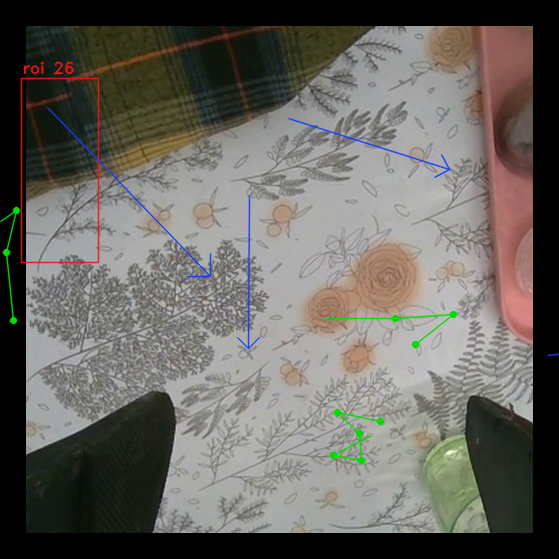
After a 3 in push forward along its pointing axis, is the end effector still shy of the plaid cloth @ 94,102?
Yes
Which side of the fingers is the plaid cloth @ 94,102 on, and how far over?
Left: 4.5 in
